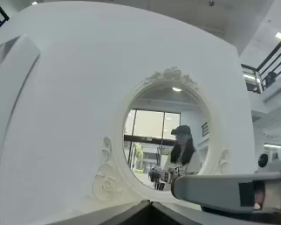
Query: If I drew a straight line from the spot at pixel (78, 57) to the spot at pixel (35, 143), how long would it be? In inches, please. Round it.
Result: 27 in
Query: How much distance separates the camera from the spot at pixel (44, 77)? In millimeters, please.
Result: 935 mm
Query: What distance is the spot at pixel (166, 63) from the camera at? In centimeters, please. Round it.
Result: 85 cm
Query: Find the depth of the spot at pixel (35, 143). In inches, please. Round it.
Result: 28 in
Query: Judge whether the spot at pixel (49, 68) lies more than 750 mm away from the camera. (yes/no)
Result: Yes
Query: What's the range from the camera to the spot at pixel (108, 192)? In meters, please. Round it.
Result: 0.52 m
